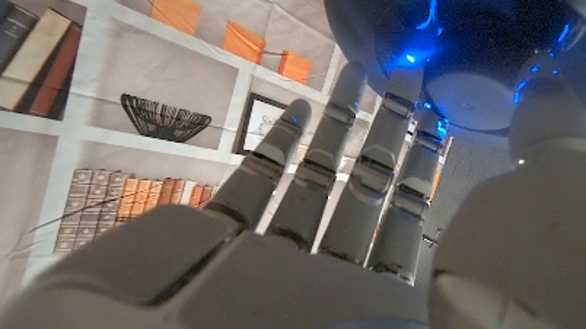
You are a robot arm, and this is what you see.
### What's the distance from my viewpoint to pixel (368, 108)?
about 71.1 cm

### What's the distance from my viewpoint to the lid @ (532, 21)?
about 9.8 cm

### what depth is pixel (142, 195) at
about 51.6 cm

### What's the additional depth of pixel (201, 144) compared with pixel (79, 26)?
about 11.0 cm

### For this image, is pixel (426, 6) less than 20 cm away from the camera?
yep

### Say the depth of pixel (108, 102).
about 46.5 cm

